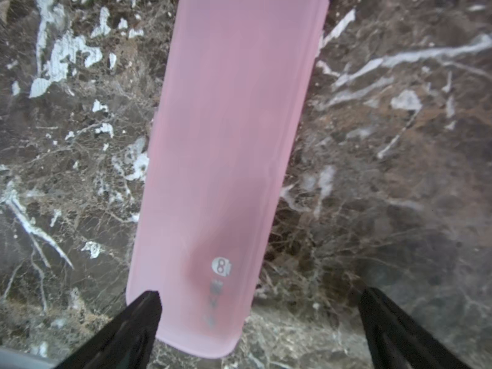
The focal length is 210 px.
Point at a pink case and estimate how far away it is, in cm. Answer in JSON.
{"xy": [243, 46], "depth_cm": 11.5}
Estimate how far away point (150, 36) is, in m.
0.130
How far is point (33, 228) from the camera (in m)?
0.159
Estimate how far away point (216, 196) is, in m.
0.120
